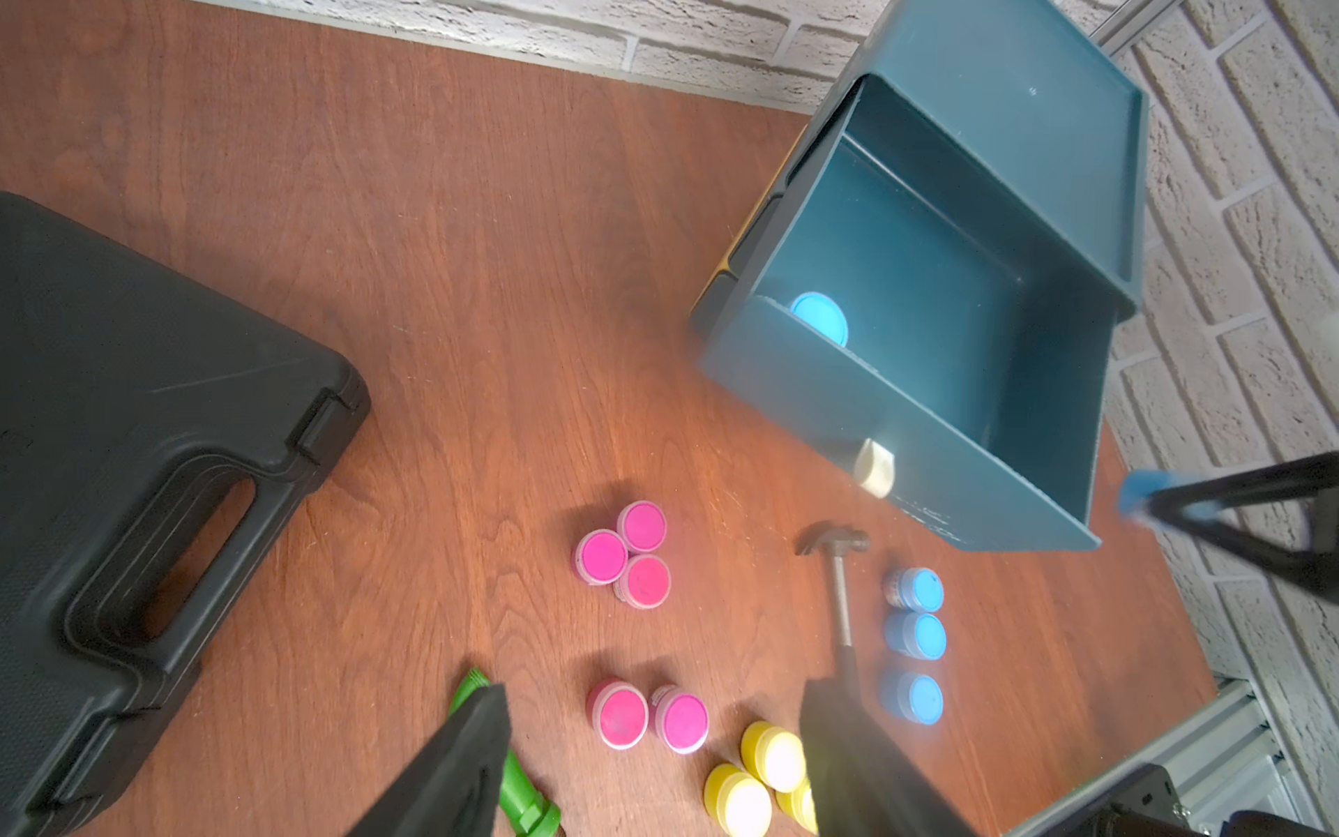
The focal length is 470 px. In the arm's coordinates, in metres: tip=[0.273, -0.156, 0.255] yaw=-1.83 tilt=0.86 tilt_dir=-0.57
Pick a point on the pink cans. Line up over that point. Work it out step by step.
Pink cans: at (623, 554)
Going straight down, the gripper lands at: (538, 635)
Error right in the picture ≈ 0.048 m
Error up in the picture ≈ 0.047 m
Picture right, in the arm's axes = (cos(yaw), sin(yaw)) = (cos(-1.83), sin(-1.83)) = (-0.256, -0.967)
Picture up, in the arm's axes = (-sin(yaw), cos(yaw)) = (0.967, -0.256)
Move = error right * picture right + error up * picture up = 0.048 * (-0.256, -0.967) + 0.047 * (0.967, -0.256) = (0.033, -0.058) m
New position = tip + move = (0.273, -0.156) + (0.033, -0.058) = (0.306, -0.214) m
Length of the move = sqrt(0.033^2 + (-0.058)^2) = 0.067 m
Lined up already (within 0.02 m)? 0.067 >= 0.02, so no
